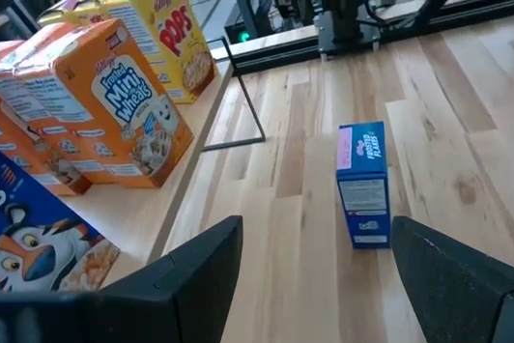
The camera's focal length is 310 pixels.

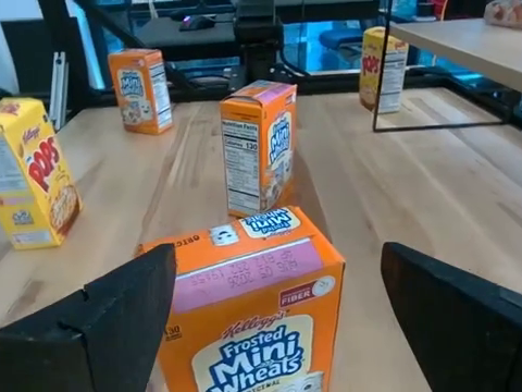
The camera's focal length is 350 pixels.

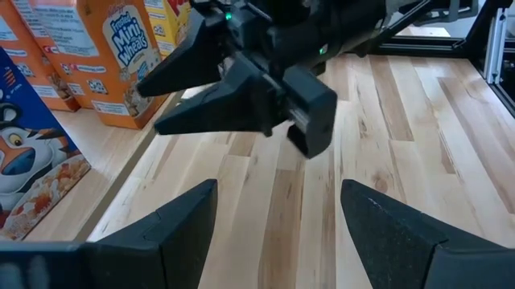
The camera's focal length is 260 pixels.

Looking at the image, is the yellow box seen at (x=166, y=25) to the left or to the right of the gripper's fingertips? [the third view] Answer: left
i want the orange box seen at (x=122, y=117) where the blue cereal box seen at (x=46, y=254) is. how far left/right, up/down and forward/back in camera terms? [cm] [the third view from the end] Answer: left 2 cm; down 9 cm; back 5 cm
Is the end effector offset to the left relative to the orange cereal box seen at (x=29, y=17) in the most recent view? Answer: no
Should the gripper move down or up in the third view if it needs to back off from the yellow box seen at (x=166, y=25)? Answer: down
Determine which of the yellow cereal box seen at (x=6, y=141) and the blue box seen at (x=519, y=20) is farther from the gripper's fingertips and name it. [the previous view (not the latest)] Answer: the blue box
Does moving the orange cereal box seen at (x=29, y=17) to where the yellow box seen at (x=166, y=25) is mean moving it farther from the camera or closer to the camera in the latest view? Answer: farther
